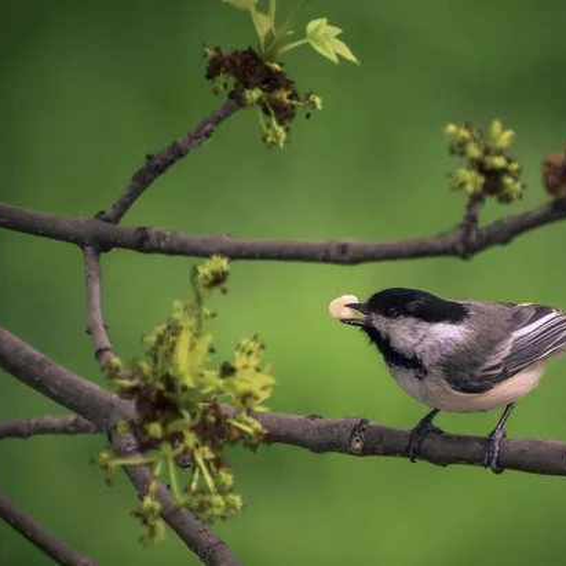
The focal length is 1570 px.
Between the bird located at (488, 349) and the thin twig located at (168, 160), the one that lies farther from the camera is the bird.
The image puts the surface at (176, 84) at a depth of 80.4 cm.
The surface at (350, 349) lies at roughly 75.1 cm from the camera.
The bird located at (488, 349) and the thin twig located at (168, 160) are 16.4 cm apart.
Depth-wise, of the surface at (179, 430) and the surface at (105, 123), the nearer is the surface at (179, 430).
